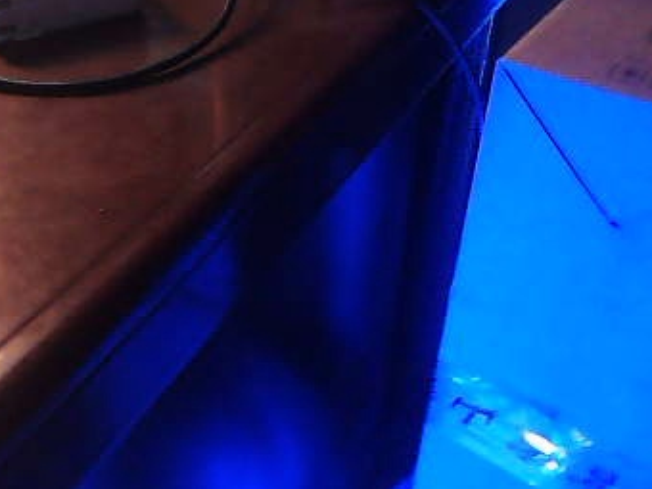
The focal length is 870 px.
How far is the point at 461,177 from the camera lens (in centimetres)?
81.9

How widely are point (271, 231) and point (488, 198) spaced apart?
8.9 centimetres

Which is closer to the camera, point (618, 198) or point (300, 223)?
point (618, 198)

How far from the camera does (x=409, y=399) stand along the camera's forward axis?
3.192ft

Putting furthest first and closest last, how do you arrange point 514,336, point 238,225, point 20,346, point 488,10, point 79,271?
point 488,10 > point 514,336 > point 238,225 > point 79,271 > point 20,346

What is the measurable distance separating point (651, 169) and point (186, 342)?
0.575 feet

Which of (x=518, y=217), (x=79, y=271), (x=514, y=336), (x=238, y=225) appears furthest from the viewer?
(x=514, y=336)

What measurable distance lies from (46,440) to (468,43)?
35.2 centimetres

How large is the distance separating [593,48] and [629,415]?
0.153 metres

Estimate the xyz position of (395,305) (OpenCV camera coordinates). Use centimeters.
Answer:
(6.9, 6.1, 88.3)

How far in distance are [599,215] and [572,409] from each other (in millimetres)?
99

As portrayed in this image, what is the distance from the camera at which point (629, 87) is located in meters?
0.317

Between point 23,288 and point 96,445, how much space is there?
0.183 ft

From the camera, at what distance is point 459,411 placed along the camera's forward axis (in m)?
0.431

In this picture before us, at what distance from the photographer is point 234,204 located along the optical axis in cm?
31.9

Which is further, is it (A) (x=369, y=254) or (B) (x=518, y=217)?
(A) (x=369, y=254)

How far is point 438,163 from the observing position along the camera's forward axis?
0.809m

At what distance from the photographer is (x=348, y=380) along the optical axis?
0.818 metres

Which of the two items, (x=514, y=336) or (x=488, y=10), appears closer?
(x=514, y=336)

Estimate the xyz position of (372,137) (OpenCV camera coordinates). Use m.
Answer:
(0.022, -0.051, 0.413)

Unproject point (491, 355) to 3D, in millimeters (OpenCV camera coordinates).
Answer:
(73, 50, 402)

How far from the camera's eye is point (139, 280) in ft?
0.916

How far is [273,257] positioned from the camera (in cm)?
35.5
